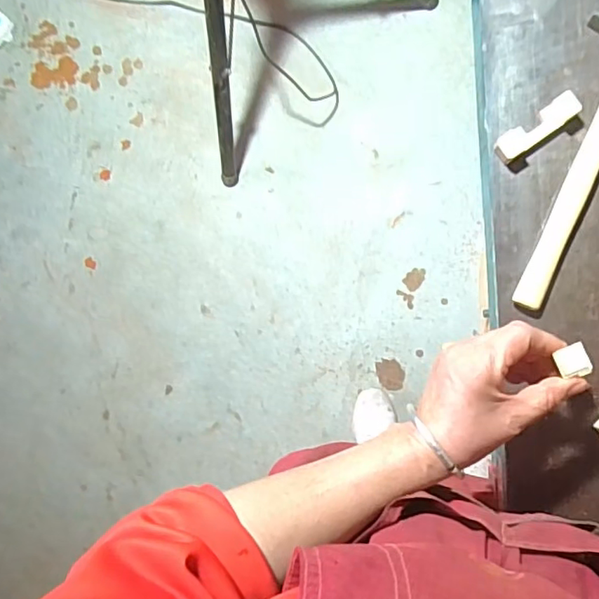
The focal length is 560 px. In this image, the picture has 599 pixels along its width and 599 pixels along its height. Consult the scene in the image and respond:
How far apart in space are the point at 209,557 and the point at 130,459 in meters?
1.164

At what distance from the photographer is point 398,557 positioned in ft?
0.808

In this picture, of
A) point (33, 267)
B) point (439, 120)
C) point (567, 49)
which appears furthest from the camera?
point (33, 267)

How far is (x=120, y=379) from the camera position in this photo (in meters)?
1.408

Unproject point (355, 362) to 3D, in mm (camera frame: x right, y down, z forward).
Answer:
(133, 150, 1320)

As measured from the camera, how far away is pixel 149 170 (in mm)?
1409

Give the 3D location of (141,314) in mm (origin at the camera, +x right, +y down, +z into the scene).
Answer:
(-392, 39, 1403)

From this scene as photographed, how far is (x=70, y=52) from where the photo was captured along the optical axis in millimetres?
1465

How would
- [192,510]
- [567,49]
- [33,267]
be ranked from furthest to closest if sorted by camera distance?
[33,267] > [567,49] > [192,510]

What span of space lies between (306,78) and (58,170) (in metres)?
0.651

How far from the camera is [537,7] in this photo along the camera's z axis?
54.0cm

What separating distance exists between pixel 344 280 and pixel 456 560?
1.095 m

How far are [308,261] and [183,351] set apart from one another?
379 mm

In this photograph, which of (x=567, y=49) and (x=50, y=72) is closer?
(x=567, y=49)

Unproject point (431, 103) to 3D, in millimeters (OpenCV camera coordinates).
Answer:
(305, -449, 1304)

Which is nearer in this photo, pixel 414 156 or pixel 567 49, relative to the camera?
pixel 567 49

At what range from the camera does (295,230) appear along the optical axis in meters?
1.364

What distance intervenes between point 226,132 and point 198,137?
6.86 inches

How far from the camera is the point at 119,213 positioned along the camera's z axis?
1421 millimetres

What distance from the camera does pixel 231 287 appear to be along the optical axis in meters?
1.377

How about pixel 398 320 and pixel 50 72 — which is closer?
pixel 398 320

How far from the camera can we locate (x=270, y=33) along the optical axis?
1.372m

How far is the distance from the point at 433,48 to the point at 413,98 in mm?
118
